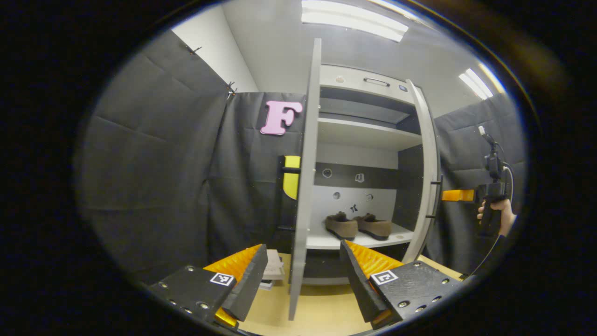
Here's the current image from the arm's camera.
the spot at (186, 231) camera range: 62.0 cm
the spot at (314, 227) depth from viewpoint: 60.9 cm
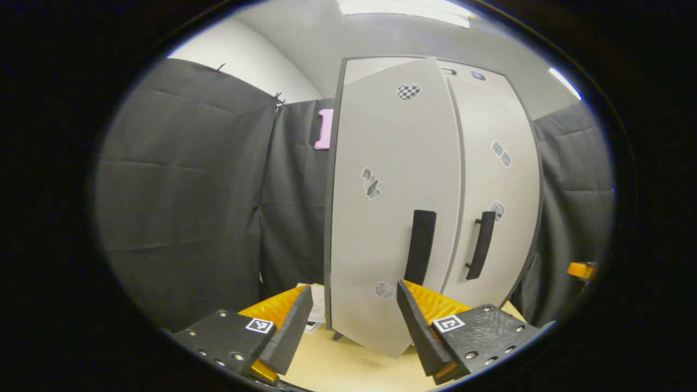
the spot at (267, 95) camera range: 96.1 cm
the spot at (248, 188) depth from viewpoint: 90.2 cm
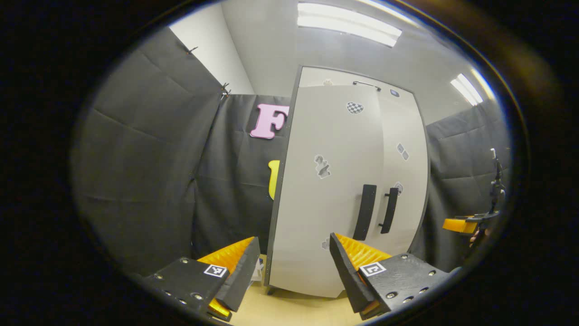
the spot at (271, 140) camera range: 101.4 cm
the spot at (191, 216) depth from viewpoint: 75.7 cm
